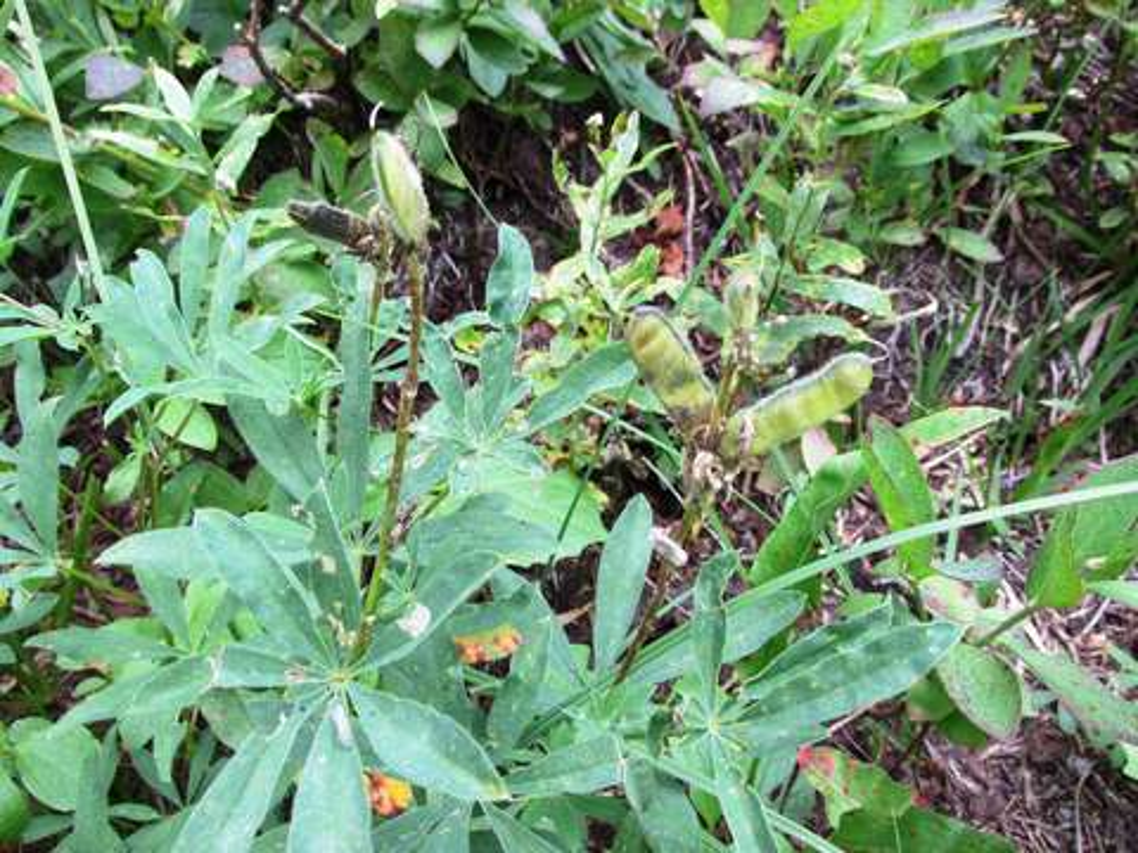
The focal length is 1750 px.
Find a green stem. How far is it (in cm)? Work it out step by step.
Position in the image: (401, 451)
Opposite edges: (359, 650), (420, 257)
Span in pixels = sqrt((420 - 359)^2 + (650 - 257)^2) = 398 px
Real span: about 7.7 cm
Distance from the camera = focal length * real span / span in pixels = 1750 * 7.7 / 398 = 33.9 cm
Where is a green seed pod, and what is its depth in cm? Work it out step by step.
Position in the image: (797, 408)
Opposite edges: (719, 451), (871, 366)
Span in pixels = sqrt((871 - 719)^2 + (451 - 366)^2) = 174 px
Real span: about 3.4 cm
Distance from the camera = focal length * real span / span in pixels = 1750 * 3.4 / 174 = 34.2 cm
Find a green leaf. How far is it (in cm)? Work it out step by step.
Position in the image: (354, 380)
Opposite edges: (354, 259), (354, 520)
Span in pixels = 520 - 259 = 261 px
Real span: about 5.8 cm
Distance from the camera = focal length * real span / span in pixels = 1750 * 5.8 / 261 = 38.9 cm
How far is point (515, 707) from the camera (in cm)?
39.0
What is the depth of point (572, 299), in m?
0.561
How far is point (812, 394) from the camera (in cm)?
33.8
